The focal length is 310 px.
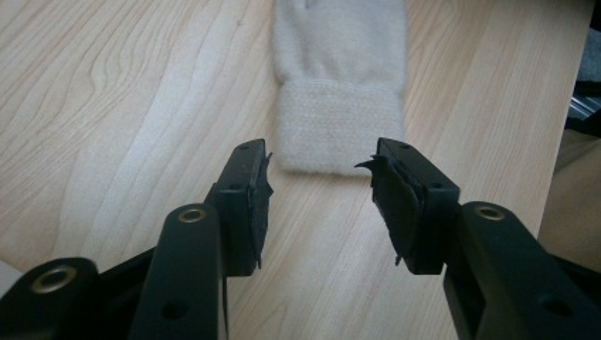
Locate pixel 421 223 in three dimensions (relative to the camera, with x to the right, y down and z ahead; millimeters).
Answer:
(31, 14, 79)

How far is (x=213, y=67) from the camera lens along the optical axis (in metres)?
0.188

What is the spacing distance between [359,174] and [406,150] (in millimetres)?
83

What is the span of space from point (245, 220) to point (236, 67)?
0.137 metres

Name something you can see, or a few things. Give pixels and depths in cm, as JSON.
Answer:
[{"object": "ribbed cuff", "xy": [340, 128], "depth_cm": 17.9}]

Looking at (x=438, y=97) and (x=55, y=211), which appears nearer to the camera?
(x=55, y=211)

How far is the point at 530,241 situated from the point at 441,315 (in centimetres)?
12.9

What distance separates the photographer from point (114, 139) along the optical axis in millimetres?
166

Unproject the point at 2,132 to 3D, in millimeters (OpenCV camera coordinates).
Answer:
(-154, -19, 157)

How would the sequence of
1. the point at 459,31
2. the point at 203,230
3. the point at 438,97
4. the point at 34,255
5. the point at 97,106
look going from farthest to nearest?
1. the point at 459,31
2. the point at 438,97
3. the point at 97,106
4. the point at 34,255
5. the point at 203,230

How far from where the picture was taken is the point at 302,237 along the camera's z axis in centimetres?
16.9

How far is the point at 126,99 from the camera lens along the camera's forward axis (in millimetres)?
173

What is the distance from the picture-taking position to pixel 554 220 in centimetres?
21.0

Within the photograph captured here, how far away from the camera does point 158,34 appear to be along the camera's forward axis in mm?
188

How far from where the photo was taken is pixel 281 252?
0.165 meters

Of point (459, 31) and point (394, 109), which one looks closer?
point (394, 109)

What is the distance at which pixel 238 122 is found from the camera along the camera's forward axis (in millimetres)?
181

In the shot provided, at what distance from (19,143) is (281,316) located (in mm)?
161
